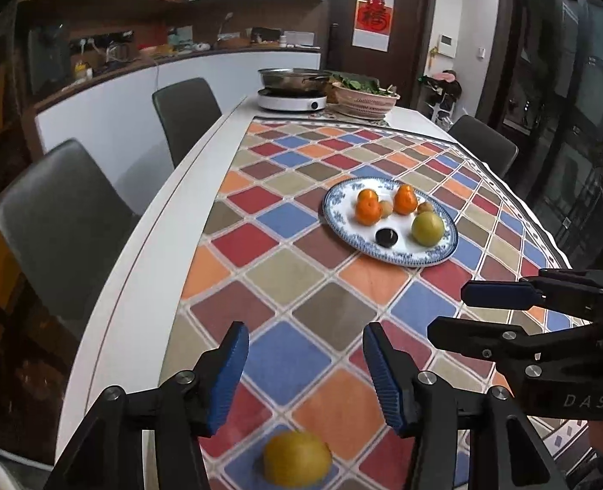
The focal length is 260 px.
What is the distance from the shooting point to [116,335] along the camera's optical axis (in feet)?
0.725

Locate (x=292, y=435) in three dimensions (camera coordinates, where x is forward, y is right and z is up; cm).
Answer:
(13.3, -0.6, -11.9)

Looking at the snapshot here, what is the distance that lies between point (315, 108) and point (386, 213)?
58.1 cm

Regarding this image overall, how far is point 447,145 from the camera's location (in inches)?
30.10

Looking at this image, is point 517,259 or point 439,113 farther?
point 439,113

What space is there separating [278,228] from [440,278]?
229mm

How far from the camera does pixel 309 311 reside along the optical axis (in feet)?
0.874

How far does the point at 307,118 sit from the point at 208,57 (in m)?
1.420

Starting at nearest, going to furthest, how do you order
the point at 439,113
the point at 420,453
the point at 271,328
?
the point at 420,453
the point at 271,328
the point at 439,113

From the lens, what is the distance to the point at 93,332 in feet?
0.713

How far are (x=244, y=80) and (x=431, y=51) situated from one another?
1.657 metres

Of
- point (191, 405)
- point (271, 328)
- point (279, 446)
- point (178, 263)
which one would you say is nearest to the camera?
point (191, 405)

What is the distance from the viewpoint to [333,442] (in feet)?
0.552

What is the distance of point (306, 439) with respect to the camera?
0.427 feet

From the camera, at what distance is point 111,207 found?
24.64 inches

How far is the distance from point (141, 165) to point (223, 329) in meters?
1.143

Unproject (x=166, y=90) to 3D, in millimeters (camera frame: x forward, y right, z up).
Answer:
(682, -450, 525)

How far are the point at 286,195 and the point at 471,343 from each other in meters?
0.362

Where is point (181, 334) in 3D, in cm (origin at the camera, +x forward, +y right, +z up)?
(23.2, -12.1, -8.8)

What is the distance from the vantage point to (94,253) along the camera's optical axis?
54.2 cm

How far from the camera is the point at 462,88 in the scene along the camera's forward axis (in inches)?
65.15

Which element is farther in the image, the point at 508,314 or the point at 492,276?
the point at 492,276

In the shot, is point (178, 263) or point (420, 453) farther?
point (178, 263)
